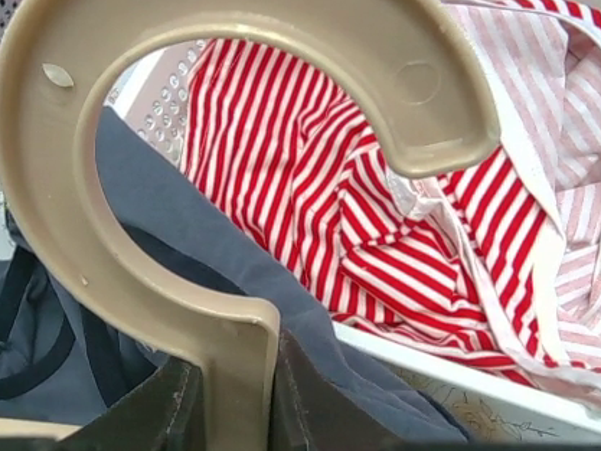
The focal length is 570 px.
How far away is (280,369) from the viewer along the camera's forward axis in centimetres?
11.0

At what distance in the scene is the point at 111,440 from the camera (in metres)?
0.072

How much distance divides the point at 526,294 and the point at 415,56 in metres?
0.226

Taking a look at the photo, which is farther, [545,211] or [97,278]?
[545,211]

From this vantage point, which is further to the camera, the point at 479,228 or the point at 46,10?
the point at 479,228

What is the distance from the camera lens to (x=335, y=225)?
1.074 feet

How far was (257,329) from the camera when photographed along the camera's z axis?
4.10 inches

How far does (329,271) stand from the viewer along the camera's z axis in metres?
0.307

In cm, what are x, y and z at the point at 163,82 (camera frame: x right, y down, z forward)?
(-8.8, -9.2, 36.5)

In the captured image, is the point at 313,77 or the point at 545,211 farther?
the point at 313,77

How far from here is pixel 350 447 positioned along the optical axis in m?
0.073

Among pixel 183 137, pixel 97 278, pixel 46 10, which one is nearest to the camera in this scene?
pixel 46 10

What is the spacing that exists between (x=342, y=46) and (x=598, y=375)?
0.203 meters

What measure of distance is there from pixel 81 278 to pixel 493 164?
253 mm

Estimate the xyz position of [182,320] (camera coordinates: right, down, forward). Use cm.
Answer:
(-2.2, 1.8, 10.5)

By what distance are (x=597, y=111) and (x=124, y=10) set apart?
287mm

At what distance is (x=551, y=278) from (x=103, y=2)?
26.2cm

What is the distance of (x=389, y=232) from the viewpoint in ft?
0.962

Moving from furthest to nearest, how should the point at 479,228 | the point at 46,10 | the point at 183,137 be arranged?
the point at 183,137 → the point at 479,228 → the point at 46,10

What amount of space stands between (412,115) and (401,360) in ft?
0.592

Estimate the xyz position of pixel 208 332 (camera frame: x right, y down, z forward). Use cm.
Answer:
(-1.8, 2.0, 10.6)

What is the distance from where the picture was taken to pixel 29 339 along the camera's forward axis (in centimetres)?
34.6

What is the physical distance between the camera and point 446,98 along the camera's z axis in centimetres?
8.3
